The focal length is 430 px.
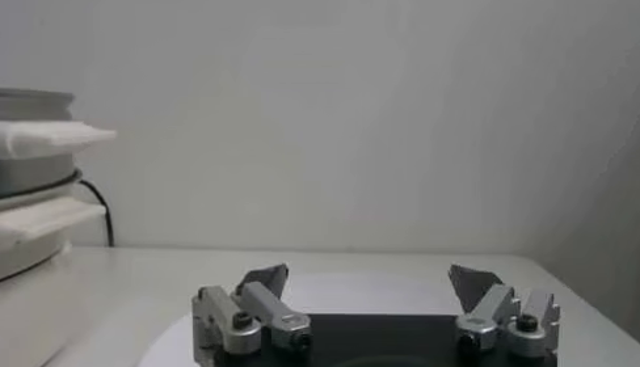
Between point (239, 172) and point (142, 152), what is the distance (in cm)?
14.5

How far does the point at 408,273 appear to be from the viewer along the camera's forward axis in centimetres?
57.7

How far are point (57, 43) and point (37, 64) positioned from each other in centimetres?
4.3

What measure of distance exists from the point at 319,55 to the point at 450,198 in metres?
0.29

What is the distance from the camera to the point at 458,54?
1.989 feet

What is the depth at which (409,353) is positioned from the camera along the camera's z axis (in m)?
0.14

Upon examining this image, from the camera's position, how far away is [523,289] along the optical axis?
0.53 metres

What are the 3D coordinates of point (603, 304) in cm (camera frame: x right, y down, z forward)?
(46.2, 19.7, 66.8)

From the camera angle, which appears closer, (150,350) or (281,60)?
(150,350)

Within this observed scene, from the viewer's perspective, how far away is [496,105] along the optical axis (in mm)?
618

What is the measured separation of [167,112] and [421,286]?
432 mm

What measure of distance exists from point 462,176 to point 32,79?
0.65 m

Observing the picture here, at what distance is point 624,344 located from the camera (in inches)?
15.67

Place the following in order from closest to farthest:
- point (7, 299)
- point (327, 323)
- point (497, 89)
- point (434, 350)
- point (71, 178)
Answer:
point (434, 350), point (327, 323), point (7, 299), point (71, 178), point (497, 89)

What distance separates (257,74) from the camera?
62.3 centimetres

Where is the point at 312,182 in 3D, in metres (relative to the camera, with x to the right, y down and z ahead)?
(-0.010, -0.001, 0.648)

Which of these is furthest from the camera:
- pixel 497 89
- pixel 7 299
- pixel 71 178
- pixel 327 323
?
pixel 497 89

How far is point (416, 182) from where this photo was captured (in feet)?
2.11

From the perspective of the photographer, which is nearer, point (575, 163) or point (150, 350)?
point (150, 350)

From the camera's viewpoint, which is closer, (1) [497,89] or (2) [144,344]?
(2) [144,344]

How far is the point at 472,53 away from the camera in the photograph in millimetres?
605

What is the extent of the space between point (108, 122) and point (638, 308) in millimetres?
880

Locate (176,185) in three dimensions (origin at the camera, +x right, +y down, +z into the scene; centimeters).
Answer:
(-21.3, 0.2, 65.7)
